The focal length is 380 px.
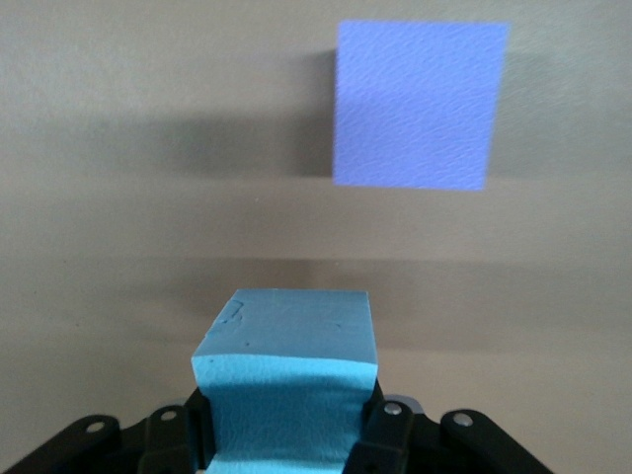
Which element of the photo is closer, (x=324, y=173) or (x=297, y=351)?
(x=297, y=351)

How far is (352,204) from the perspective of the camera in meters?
0.21

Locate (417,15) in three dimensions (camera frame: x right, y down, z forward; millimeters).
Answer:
(47, -107, 182)

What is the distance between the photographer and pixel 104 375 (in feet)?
0.90

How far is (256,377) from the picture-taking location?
12.2cm

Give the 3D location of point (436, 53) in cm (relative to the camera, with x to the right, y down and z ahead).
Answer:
(4.1, -6.5, 13.3)

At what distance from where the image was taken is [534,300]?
22.5cm

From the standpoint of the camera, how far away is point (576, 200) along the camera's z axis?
0.20m

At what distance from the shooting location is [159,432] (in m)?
0.11

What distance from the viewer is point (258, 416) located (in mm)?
127

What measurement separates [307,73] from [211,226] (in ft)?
0.34

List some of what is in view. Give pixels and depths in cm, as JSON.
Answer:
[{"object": "purple block", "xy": [415, 104], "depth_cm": 14.0}]

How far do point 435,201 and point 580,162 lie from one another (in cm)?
7.5

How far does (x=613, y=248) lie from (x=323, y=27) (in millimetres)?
197

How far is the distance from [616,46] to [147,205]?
25.7 cm

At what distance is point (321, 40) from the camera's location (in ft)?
0.62

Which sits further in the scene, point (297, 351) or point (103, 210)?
point (103, 210)

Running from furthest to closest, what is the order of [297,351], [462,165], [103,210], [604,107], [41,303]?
[41,303]
[103,210]
[604,107]
[462,165]
[297,351]
